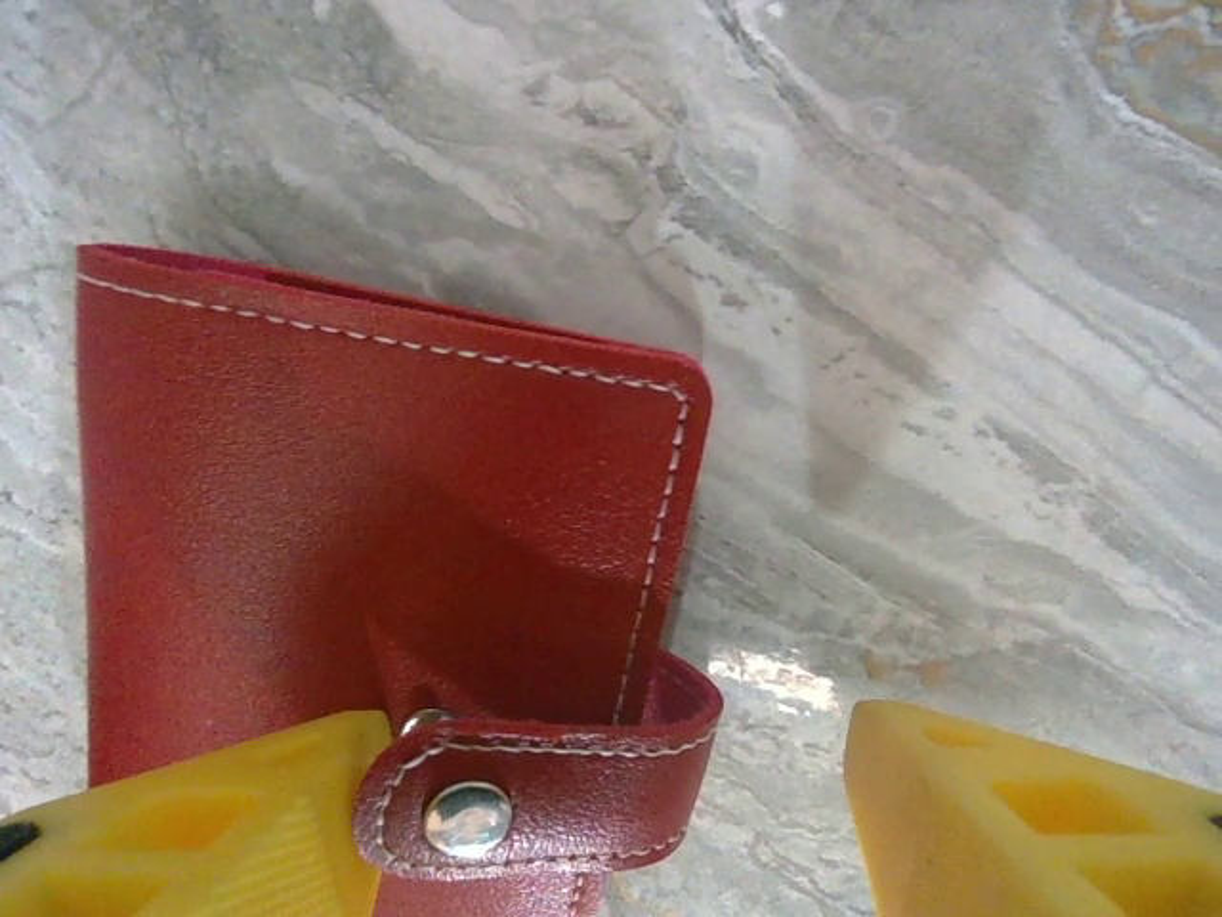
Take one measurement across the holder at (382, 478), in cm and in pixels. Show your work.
Physical size ≈ 7.4 cm
Edges: (86, 580), (676, 580)
Size in the image = 676 − 86 = 590 px
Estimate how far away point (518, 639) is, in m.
0.089
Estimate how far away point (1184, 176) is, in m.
0.083
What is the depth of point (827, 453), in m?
0.096
